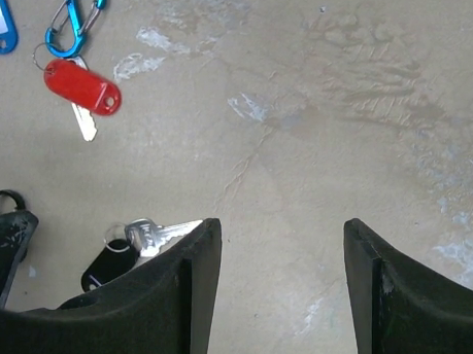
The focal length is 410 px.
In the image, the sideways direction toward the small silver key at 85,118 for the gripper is left.
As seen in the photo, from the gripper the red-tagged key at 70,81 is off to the left.
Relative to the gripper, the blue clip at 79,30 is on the left.
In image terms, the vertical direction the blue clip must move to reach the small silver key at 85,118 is down.
